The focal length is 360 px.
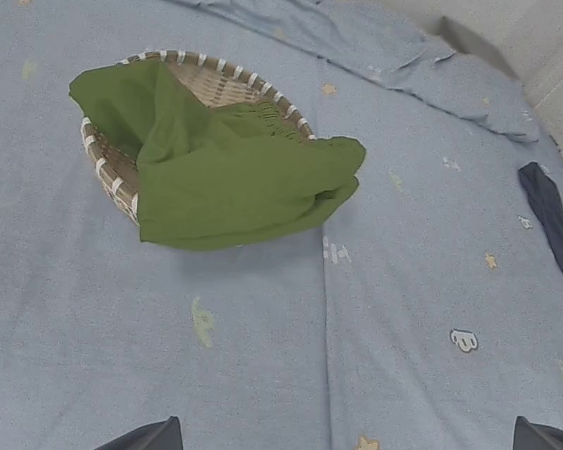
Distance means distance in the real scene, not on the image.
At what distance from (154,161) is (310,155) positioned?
140 mm

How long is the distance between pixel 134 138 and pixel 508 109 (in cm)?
105.3

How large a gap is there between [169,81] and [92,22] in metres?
0.434

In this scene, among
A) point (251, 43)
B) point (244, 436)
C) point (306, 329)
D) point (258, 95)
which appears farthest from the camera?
point (251, 43)

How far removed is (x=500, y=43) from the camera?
1674 mm

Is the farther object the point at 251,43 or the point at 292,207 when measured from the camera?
the point at 251,43

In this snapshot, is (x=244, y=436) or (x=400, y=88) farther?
(x=400, y=88)

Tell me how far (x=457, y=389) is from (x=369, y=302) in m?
0.166

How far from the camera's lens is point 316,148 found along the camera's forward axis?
1.174 feet

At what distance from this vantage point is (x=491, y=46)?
1650mm

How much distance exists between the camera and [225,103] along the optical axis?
48.6 centimetres

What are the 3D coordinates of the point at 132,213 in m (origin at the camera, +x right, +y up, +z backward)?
(-0.136, 0.011, -0.329)

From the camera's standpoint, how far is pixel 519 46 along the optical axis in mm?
1549

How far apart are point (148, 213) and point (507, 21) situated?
2.124m

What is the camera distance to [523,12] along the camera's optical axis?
4.977ft

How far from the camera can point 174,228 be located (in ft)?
0.944

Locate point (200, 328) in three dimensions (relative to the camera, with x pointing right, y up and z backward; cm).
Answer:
(-8.2, -10.1, -35.5)

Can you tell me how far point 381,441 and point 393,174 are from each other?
1.453 ft

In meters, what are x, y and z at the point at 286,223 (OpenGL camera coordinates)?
(0.005, 0.002, -0.354)

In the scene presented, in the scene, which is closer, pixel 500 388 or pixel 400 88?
pixel 500 388

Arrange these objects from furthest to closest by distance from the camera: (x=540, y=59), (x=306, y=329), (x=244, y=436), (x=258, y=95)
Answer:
1. (x=540, y=59)
2. (x=258, y=95)
3. (x=306, y=329)
4. (x=244, y=436)

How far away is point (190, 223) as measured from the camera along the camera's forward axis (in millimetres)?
291

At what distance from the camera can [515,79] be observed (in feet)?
4.888
